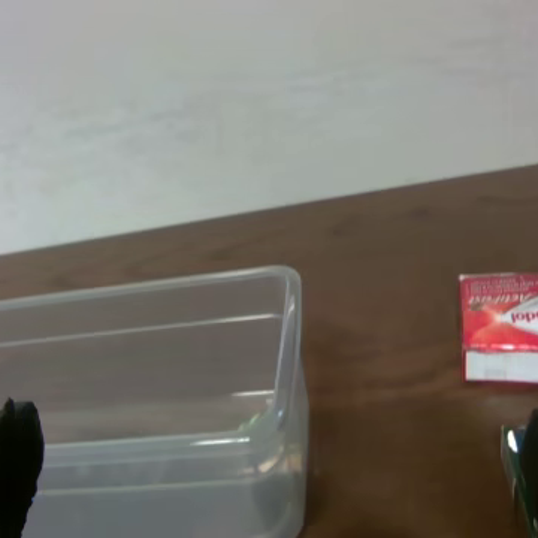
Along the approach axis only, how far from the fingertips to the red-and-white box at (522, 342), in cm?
about 17.8 cm
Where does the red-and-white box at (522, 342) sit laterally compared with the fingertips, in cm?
14.6 cm right
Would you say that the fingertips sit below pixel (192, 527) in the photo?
no
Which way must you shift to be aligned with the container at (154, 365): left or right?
left
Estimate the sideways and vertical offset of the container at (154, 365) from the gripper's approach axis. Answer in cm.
8.8 cm left, 12.9 cm down
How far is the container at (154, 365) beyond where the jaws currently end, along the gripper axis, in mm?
about 203 mm
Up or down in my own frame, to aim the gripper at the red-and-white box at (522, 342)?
down
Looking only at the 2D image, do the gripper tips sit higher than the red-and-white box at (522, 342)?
no
